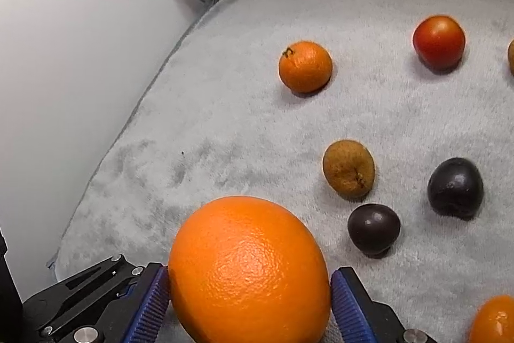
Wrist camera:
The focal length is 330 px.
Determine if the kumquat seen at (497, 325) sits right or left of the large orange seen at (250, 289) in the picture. right
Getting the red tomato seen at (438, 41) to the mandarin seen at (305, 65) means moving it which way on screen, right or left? left
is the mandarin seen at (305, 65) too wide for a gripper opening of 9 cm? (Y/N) N
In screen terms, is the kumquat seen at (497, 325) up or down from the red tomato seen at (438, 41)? down
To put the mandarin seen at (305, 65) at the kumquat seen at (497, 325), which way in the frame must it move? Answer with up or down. down
